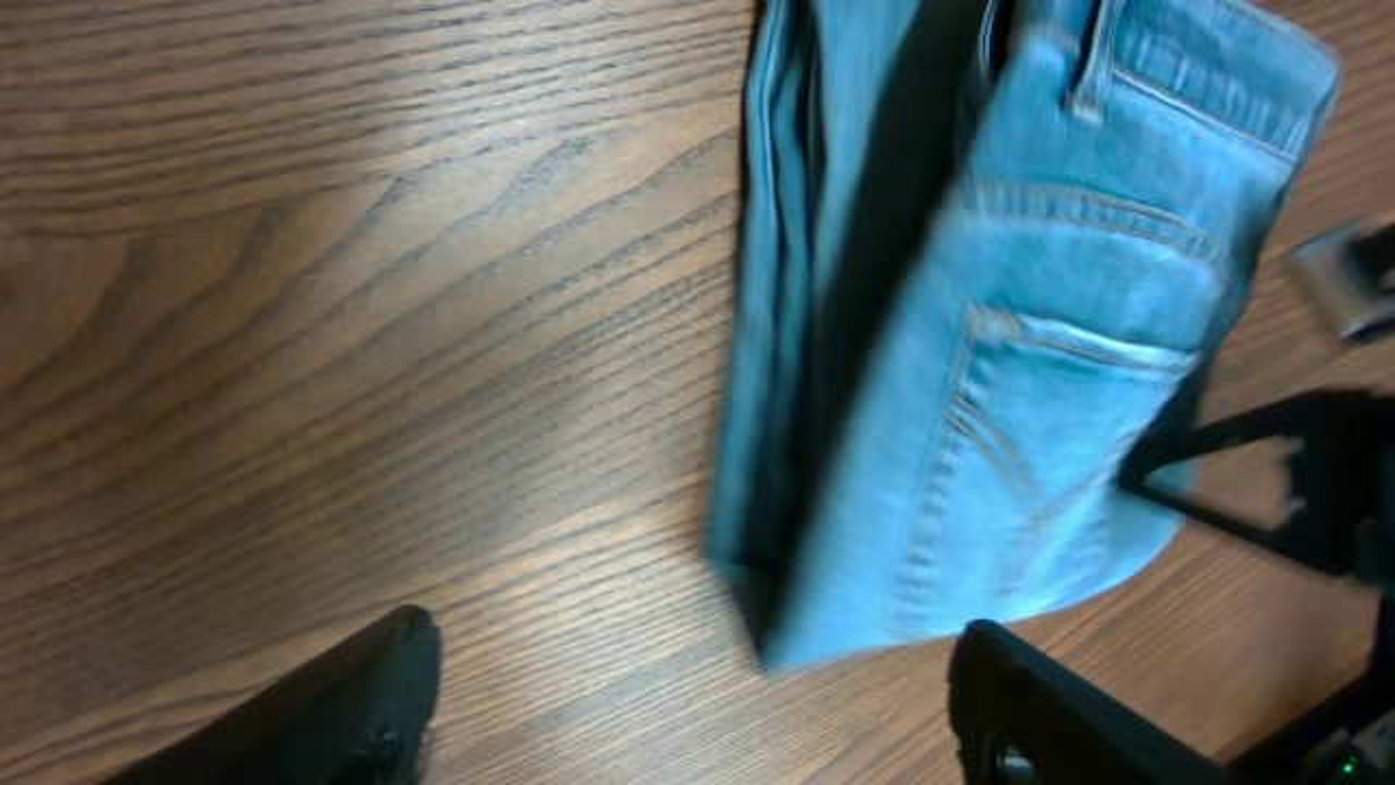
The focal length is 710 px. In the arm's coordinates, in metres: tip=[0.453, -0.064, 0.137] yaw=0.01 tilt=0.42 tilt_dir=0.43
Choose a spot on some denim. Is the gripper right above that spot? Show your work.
Denim: at (1025, 160)
Spot straight below the gripper: (523, 379)
Gap right in the image ≈ 0.179 m
Gap up in the image ≈ 0.069 m
Image right, in the arm's axes = (cos(yaw), sin(yaw)) = (cos(0.01), sin(0.01)) = (1.000, 0.010)
Image up, in the arm's axes = (-sin(yaw), cos(yaw)) = (-0.010, 1.000)
Move = gap right * image right + gap up * image up = 0.179 * (1.000, 0.010) + 0.069 * (-0.010, 1.000) = (0.178, 0.071) m
Goal = tip + move = (0.453, -0.064) + (0.178, 0.071) = (0.631, 0.007) m
Distance to move = sqrt(0.178^2 + 0.071^2) = 0.192 m
Lined up (within 0.02 m)? 0.192 >= 0.02, so no
